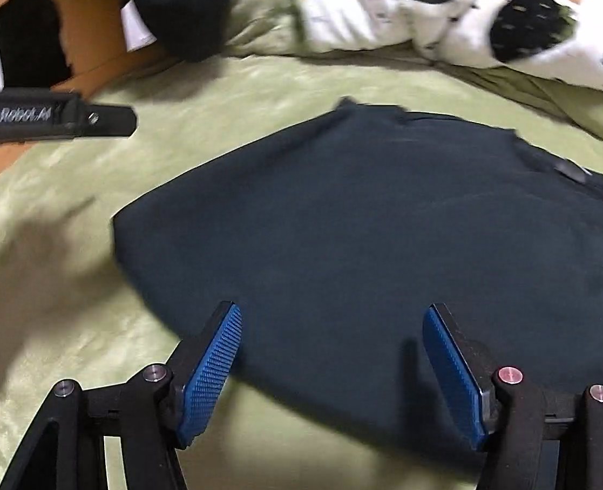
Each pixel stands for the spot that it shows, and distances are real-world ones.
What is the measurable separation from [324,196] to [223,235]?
2.88 inches

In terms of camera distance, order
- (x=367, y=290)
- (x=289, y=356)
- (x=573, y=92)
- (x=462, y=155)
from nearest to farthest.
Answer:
(x=289, y=356) < (x=367, y=290) < (x=462, y=155) < (x=573, y=92)

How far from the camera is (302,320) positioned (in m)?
0.170

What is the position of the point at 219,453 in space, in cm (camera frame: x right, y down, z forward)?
(-3.9, 9.5, 12.8)

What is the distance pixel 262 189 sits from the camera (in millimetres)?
227

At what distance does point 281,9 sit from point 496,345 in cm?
56.3

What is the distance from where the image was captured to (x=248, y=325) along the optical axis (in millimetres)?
170

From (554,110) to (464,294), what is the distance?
43.7cm

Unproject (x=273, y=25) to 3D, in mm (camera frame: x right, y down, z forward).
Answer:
(-55, -372, 477)

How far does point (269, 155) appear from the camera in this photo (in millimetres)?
239

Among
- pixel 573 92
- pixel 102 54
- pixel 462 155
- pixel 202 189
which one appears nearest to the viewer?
pixel 202 189

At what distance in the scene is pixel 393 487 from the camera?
0.373 feet

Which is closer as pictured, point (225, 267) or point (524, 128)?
point (225, 267)

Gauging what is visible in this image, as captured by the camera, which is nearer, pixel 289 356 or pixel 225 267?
pixel 289 356

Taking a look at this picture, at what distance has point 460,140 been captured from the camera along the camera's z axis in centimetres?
29.1

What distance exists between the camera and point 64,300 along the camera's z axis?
0.185 m

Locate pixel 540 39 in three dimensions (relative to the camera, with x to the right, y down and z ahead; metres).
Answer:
(0.333, -0.289, 0.311)

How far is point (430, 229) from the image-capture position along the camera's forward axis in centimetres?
19.9

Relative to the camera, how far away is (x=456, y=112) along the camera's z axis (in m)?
0.361

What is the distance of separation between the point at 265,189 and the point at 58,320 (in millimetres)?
173

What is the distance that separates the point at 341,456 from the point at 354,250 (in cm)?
11.6

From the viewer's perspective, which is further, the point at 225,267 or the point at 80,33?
the point at 80,33

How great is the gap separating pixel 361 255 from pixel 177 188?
125 mm
